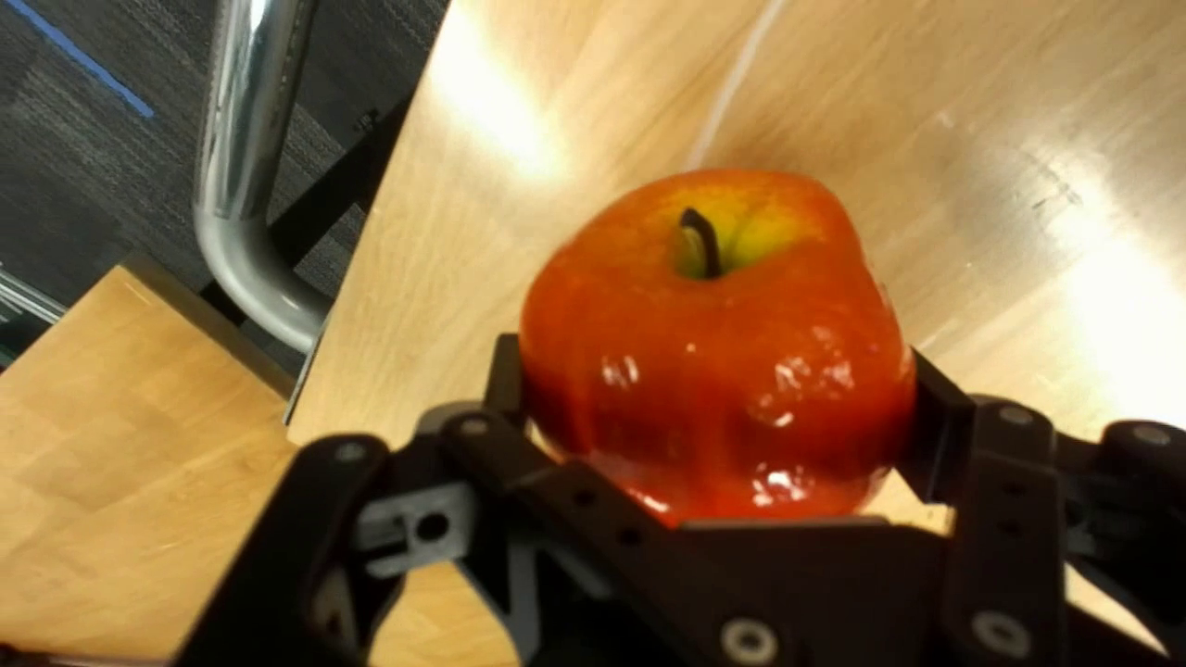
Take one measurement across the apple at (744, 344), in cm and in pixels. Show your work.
Actual size ~ 7.2 cm
Endpoints: (521, 357), (901, 335)
Size in pixels = sqrt((901 - 521)**2 + (357 - 335)**2) = 381 px
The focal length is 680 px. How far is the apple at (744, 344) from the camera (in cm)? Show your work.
Depth = focal length * actual size / size in pixels = 680 * 7.2 / 381 = 12.9 cm
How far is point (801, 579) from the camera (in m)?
0.08
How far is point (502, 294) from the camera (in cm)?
20.6
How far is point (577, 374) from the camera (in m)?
0.13
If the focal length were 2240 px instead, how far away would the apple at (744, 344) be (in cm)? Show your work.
Depth = focal length * actual size / size in pixels = 2240 * 7.2 / 381 = 42.3 cm
